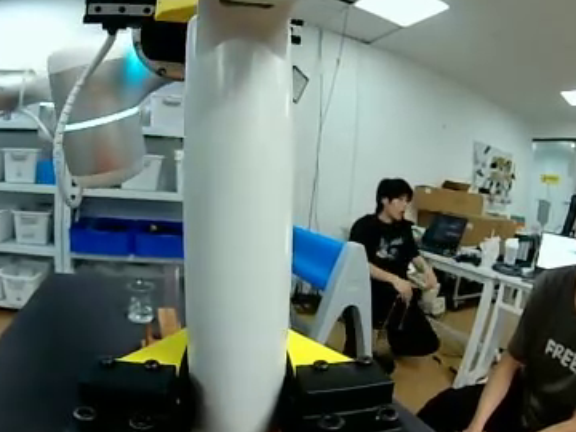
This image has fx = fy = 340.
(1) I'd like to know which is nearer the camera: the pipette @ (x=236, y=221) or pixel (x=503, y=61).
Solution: pipette @ (x=236, y=221)
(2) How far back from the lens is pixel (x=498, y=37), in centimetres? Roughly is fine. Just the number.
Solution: 240
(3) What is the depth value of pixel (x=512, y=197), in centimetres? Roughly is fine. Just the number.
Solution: 454
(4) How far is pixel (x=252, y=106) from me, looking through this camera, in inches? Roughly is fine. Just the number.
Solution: 3
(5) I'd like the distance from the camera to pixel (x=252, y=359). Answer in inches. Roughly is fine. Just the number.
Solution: 3
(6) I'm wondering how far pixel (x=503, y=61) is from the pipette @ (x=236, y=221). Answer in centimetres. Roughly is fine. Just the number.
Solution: 407
